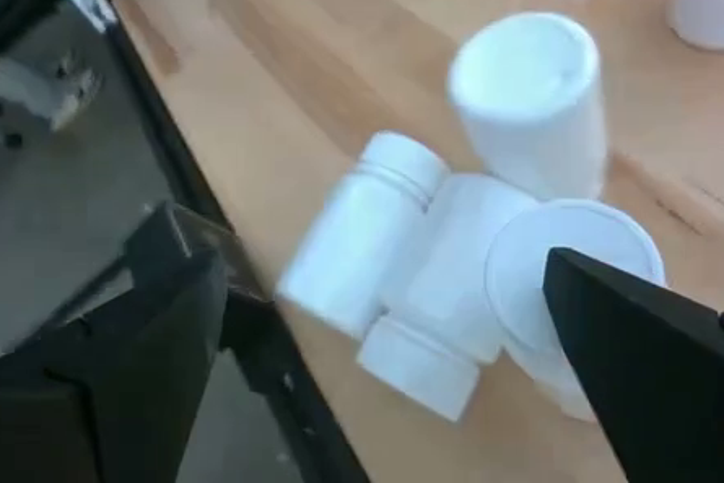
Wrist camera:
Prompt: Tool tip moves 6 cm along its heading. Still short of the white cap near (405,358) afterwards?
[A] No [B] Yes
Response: [A]

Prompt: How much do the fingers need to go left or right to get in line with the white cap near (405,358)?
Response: 0.7 cm to the right.

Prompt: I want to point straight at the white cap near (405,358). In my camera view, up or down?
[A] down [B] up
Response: [A]

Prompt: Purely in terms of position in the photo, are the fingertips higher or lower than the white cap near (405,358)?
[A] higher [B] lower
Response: [A]

